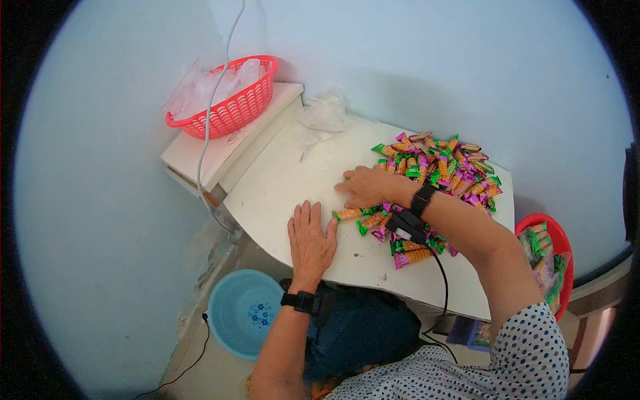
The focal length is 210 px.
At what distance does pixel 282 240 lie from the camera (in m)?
0.423

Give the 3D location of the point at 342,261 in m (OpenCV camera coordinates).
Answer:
(0.032, 0.131, 0.387)

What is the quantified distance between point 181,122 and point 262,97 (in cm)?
21.5

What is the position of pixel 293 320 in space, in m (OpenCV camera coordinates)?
(-0.053, 0.201, 0.280)

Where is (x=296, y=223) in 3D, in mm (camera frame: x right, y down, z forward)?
(-62, 60, 418)

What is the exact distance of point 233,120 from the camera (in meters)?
0.437

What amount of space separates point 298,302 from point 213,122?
0.424 m

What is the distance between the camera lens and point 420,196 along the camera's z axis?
0.965 feet

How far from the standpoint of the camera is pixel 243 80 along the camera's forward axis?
0.457 metres

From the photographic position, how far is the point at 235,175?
518 millimetres

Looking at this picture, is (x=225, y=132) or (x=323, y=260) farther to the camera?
(x=225, y=132)

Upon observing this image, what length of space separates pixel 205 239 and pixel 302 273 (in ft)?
2.378

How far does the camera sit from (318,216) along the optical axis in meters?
0.412

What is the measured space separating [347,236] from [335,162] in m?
0.199

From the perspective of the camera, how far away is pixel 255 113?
1.564 ft

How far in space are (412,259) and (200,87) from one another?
64.8 cm

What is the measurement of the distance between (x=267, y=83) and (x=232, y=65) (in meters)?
0.261

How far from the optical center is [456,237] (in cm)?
25.8

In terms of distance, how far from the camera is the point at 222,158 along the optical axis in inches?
17.17
